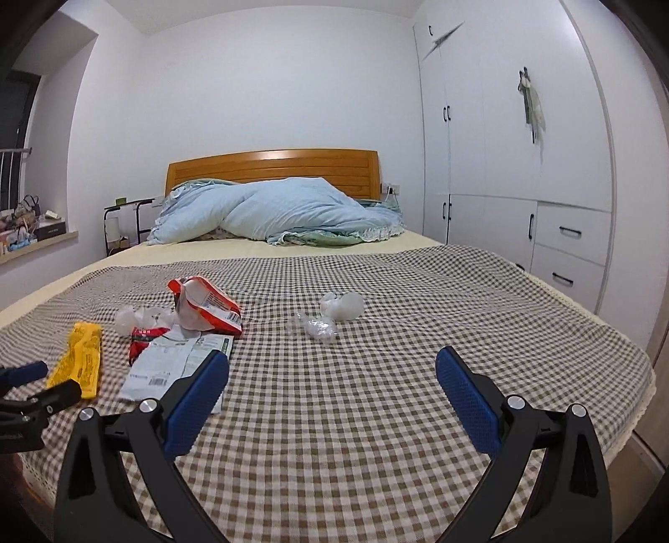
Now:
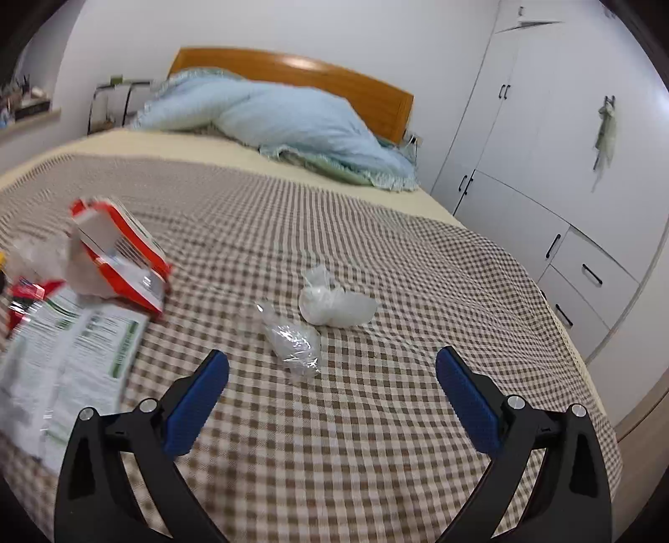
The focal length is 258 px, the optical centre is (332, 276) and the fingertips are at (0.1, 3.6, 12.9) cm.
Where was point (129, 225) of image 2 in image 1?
[213, 287]
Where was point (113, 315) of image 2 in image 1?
[211, 337]
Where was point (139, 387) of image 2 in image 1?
[236, 371]
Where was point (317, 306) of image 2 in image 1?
[329, 309]
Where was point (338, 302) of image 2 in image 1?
[340, 302]
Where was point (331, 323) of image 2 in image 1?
[341, 317]
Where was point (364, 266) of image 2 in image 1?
[361, 291]
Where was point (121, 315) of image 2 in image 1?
[216, 336]
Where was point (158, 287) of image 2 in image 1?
[237, 319]
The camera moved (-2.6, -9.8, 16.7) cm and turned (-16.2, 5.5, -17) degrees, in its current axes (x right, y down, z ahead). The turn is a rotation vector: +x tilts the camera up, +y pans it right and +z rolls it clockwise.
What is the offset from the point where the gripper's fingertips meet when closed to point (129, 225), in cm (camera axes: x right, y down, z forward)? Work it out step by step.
Same point in image 1: (213, 287)
Lens distortion: too large to triangulate
Depth ≈ 16.9 cm
Right of the camera ≈ -17.7 cm
Down from the camera ≈ -4.5 cm
From the fingertips = (right, down, depth) - fingertips = (-17.7, -4.5, 16.9) - (0.1, 3.6, 12.9) = (-17.8, -8.1, 4.0) cm
Between the fingers? no
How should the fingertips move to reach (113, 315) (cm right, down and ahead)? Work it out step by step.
Same point in image 1: (211, 337)
Lens distortion: too large to triangulate
Depth ≈ 15.9 cm
Right of the camera ≈ -18.8 cm
Down from the camera ≈ 3.3 cm
From the fingertips = (right, down, depth) - fingertips = (-18.8, 3.3, 15.9) - (0.1, 3.6, 12.9) = (-18.9, -0.3, 3.0) cm
Between the fingers? no
